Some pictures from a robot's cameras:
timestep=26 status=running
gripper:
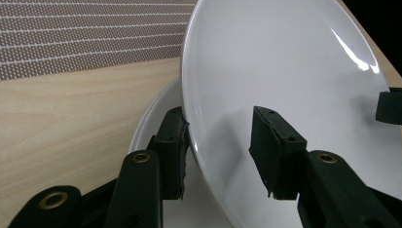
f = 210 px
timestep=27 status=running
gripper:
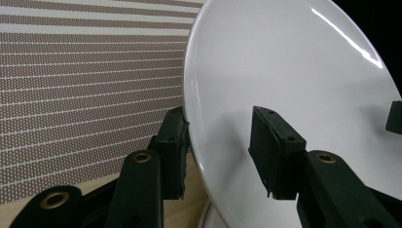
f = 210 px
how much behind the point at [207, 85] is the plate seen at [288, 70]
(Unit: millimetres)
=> 57 mm
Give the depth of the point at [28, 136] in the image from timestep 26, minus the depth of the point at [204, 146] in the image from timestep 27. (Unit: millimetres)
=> 33 mm
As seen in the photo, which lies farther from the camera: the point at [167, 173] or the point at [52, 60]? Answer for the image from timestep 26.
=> The point at [52, 60]
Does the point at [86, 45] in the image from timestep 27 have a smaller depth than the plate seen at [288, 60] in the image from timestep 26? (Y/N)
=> N
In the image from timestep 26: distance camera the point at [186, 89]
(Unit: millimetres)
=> 90 mm
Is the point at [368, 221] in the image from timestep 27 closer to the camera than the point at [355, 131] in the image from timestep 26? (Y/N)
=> Y
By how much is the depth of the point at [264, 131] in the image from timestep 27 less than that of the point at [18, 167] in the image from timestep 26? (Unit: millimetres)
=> 34 mm
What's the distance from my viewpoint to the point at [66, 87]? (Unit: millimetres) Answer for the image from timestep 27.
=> 193 mm
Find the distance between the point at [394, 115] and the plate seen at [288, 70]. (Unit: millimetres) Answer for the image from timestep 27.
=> 86 mm
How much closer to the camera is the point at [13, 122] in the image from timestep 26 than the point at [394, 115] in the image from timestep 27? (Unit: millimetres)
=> 30 mm
